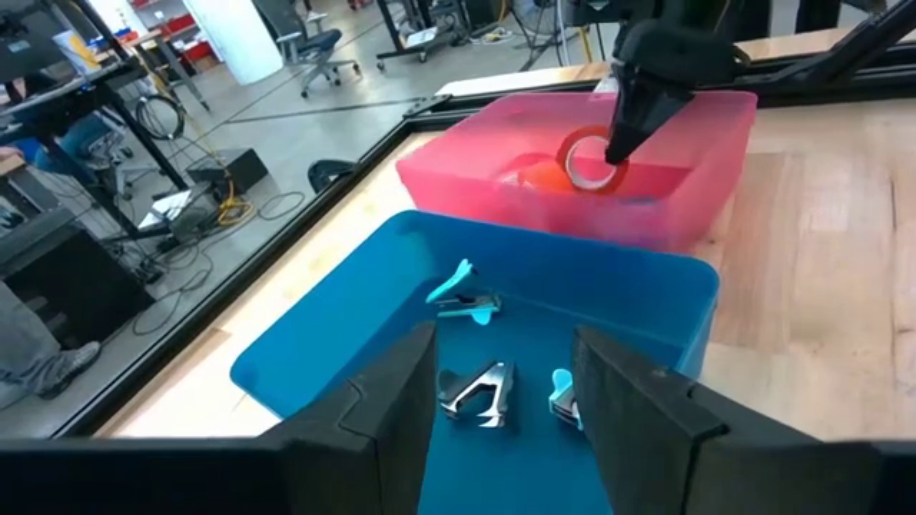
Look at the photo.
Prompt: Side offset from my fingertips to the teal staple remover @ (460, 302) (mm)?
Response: left by 13 millimetres

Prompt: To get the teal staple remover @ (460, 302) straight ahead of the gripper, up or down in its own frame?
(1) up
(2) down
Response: (2) down

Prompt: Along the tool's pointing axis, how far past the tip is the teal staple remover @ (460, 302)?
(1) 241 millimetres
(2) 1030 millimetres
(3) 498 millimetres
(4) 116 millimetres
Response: (1) 241 millimetres

